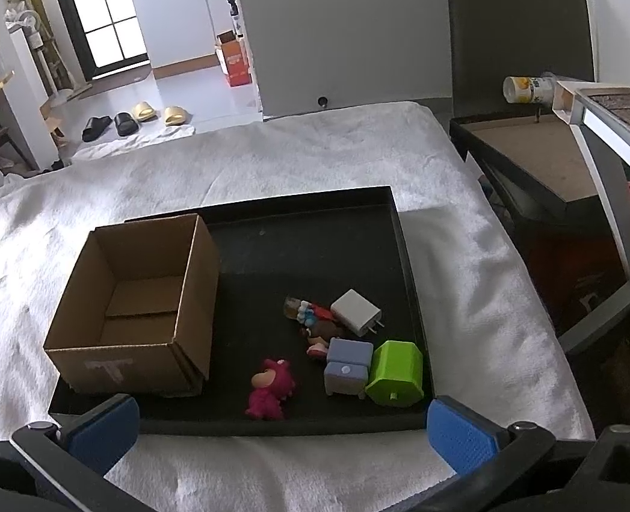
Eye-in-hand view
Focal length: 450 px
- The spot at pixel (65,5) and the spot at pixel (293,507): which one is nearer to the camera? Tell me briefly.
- The spot at pixel (293,507), by the look of it.
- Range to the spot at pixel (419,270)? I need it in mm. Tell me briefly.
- Looks like 547 mm.
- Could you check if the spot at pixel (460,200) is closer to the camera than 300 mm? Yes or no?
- no
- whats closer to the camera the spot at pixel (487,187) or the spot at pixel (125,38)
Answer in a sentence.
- The spot at pixel (487,187) is the nearer one.
